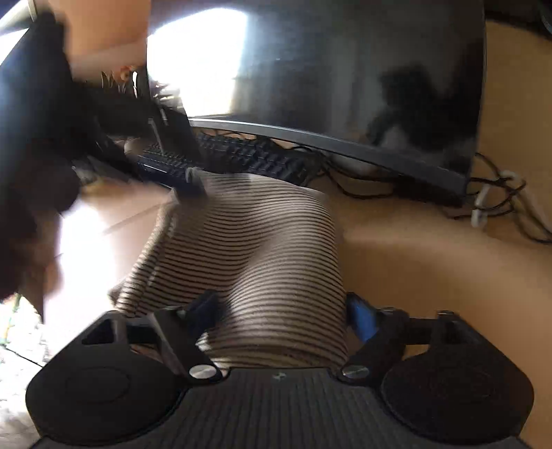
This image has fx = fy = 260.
Q1. Could you figure out which of the spot at pixel (124, 76) and the large dark monitor @ (328, 75) is farther away?
A1. the spot at pixel (124, 76)

Q2. How far back from the lens is the tabletop @ (415, 263) (mm)?
A2. 232 millimeters

Q3. How far from the camera would you say the keyboard @ (241, 157) is (mm)?
A3. 367 millimeters

Q4. Now determine: the spot at pixel (143, 194) or the spot at pixel (446, 282), which is farther from the camera?
A4. the spot at pixel (143, 194)

Q5. Find the distance between the spot at pixel (466, 58) and the camera. Answer in mm.
A5. 137 millimeters

Q6. Which of the spot at pixel (355, 73) and the spot at pixel (231, 229) is at the front, depth-wise?
A6. the spot at pixel (231, 229)

Q7. Does the gap between the lens and the spot at pixel (173, 39) exceed 180 millimeters?
A7. yes

